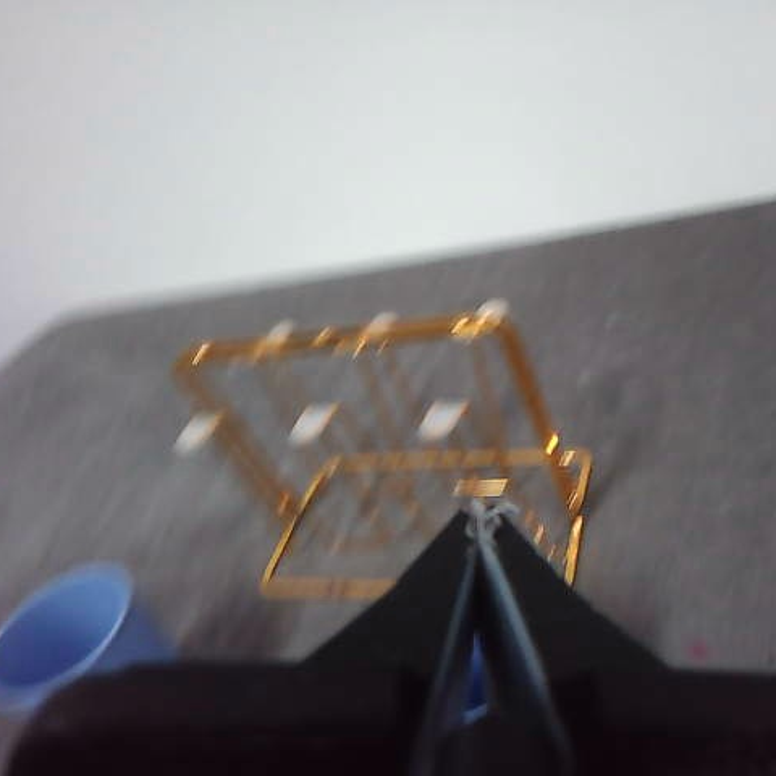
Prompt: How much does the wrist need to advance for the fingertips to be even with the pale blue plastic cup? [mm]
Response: roughly 250 millimeters

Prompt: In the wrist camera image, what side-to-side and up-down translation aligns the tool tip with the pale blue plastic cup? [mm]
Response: left by 239 millimeters; down by 216 millimeters

